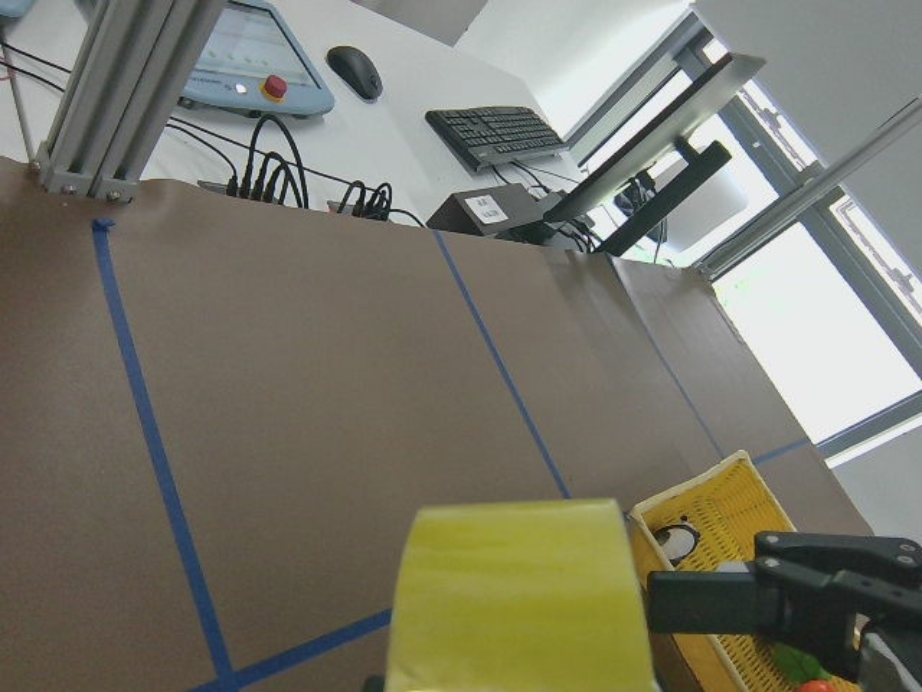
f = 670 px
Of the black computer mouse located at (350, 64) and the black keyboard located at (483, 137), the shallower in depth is the black computer mouse.
